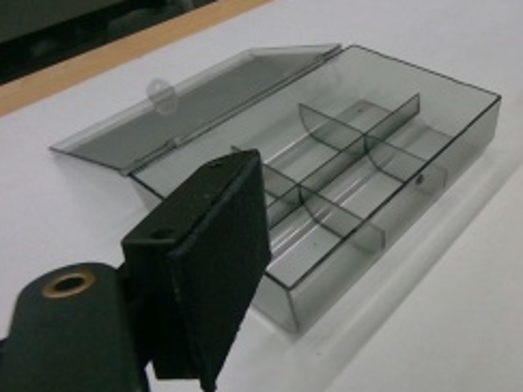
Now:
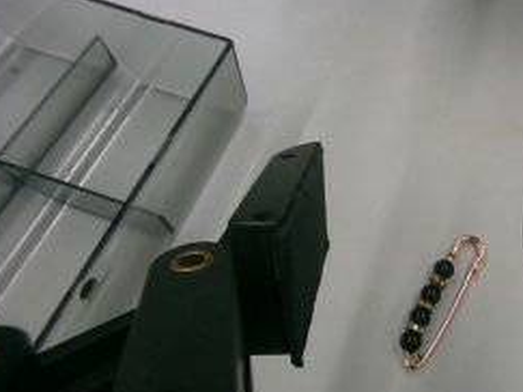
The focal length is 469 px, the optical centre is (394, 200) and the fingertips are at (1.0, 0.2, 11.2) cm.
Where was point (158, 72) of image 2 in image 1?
[442, 119]
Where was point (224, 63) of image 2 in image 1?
[490, 110]
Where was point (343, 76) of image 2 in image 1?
out of view
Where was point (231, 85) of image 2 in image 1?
[486, 127]
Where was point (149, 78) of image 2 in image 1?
[434, 123]
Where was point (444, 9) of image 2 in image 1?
out of view
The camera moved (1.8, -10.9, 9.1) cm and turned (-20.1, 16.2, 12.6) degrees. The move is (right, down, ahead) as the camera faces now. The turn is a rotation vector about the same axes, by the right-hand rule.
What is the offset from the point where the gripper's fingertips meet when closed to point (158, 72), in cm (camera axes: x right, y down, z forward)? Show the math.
In image 1: (442, 119)
Lens distortion: small
Corrected for the turn = (442, 119) rotated by (20.1, -16.2, -12.6) degrees = (263, -67)
Parallax in y = -67 - 72 = -139 px
Pixels from centre = -67 - 200 = -267 px
Depth = (focal length × move down - pixels from centre × move ahead) / parallax = (469 × (-10.9) - (-267) × 9.1) / (-139) = (-5112.1 - (-2429.7)) / (-139) = -2682.4 / (-139) = 19.3 cm
Right of the camera = (x - centre x) × depth / focal length = (158 - 394) × 19.3 / 469 = -9.7 cm
Down from the camera = (y - centre y) × depth / focal length = (72 - 200) × 19.3 / 469 = -5.3 cm
From the fingertips = (right, down, depth) - fingertips = (-9.7, -5.3, 19.3) - (1.0, 0.2, 11.2) = (-10.7, -5.5, 8.1) cm
Between the fingers? no
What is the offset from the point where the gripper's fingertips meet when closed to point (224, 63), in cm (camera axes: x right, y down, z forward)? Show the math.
In image 1: (490, 110)
Lens distortion: small
Corrected for the turn = (490, 110) rotated by (20.1, -16.2, -12.6) degrees = (315, -86)
Parallax in y = -86 - 63 = -149 px
Pixels from centre = -86 - 200 = -286 px
Depth = (focal length × move down - pixels from centre × move ahead) / parallax = (469 × (-10.9) - (-286) × 9.1) / (-149) = (-5112.1 - (-2602.6)) / (-149) = -2509.5 / (-149) = 16.8 cm
Right of the camera = (x - centre x) × depth / focal length = (224 - 394) × 16.8 / 469 = -6.1 cm
Down from the camera = (y - centre y) × depth / focal length = (63 - 200) × 16.8 / 469 = -4.9 cm
From the fingertips = (right, down, depth) - fingertips = (-6.1, -4.9, 16.8) - (1.0, 0.2, 11.2) = (-7.1, -5.1, 5.6) cm
Between the fingers? no
